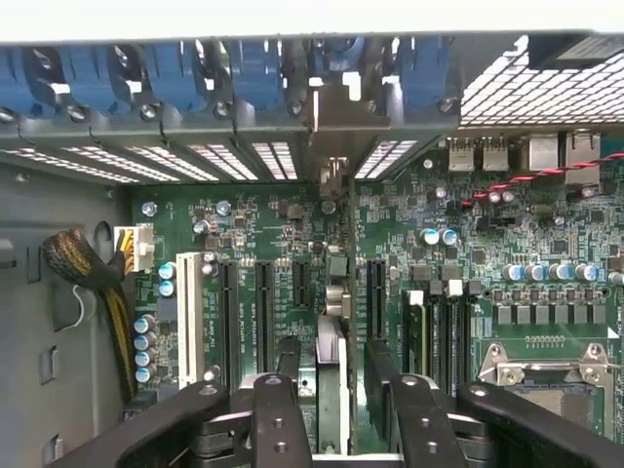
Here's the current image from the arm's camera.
Prompt: How far does the camera sit from the motherboard located at column 468, row 243 in metres? Digits only.
Response: 0.213

Prompt: How far does the camera sit from pixel column 149, row 292 in metres? Digits only.
Response: 0.215

Prompt: How far does the camera sit from pixel column 446, row 300 in metres? Digits only.
Response: 0.207

Prompt: How far does the camera sit from pixel column 362, row 147 in metres? Digits only.
Response: 0.127

Prompt: How far does the camera sit from pixel column 268, row 329 in metres? Digits only.
Response: 0.212

Prompt: How far does the camera sit from pixel column 589, row 418 in metres? Digits only.
Response: 0.212

Prompt: Need depth of pixel column 404, row 63 from the camera. Measure in metres. Digits only.
Response: 0.091

Prompt: Guess how far pixel column 601, row 44 is from the lens. Measure in metres. Digits only.
Response: 0.073

